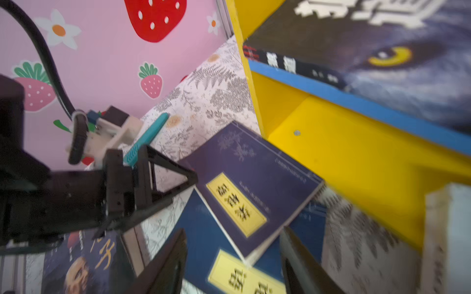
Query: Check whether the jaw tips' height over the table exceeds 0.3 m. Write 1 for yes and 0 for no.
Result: 0
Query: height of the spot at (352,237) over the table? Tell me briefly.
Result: It's 0.000 m up.
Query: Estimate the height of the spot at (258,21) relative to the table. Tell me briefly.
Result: Its height is 0.167 m.
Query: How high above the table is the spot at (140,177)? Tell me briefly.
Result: Its height is 0.120 m.
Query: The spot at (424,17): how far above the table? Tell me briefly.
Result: Its height is 0.160 m.
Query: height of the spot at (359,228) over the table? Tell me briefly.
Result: Its height is 0.000 m.
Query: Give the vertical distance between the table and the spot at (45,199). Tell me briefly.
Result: It's 0.154 m up.
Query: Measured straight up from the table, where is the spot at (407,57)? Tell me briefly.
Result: Its height is 0.158 m.
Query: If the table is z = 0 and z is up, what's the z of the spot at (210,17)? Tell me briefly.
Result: Its height is 0.058 m.
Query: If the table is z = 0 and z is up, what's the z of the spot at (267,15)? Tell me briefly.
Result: Its height is 0.166 m.
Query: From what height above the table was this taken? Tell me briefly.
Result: It's 0.233 m up.
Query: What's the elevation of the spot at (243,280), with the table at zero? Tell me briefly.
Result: Its height is 0.018 m.
